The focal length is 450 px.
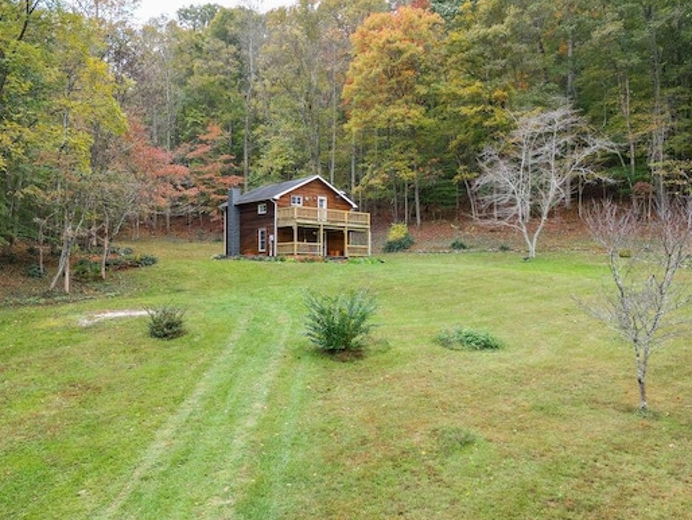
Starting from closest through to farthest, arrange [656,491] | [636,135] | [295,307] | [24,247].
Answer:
[656,491] < [295,307] < [24,247] < [636,135]

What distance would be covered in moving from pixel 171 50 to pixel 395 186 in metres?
24.6

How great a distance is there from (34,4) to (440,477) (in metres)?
17.4

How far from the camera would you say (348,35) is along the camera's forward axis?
127 feet

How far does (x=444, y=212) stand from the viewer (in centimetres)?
3730

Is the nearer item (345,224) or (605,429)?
(605,429)

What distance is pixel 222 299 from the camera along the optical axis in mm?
14575

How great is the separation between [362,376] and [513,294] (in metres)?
8.73

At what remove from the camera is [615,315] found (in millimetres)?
6978

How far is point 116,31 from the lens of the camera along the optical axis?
25.9m

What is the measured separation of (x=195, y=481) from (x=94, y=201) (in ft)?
52.0

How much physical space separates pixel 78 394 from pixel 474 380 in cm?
640

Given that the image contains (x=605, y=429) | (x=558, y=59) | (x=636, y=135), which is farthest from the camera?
(x=558, y=59)

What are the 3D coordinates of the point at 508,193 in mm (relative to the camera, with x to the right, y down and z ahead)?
(8792, -3591, 25067)

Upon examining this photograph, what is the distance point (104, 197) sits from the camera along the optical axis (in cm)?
1748

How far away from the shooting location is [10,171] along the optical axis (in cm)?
1767

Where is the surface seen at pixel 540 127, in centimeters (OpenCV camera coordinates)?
(1029, -700, 2467)

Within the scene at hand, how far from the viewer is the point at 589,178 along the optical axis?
94.8ft

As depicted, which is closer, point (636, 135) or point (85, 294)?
point (85, 294)

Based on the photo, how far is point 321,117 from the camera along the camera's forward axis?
126 ft

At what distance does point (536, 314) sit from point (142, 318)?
34.3 ft

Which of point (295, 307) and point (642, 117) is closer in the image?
point (295, 307)

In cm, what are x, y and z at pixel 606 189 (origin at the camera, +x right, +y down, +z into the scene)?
(1780, -479, 3182)
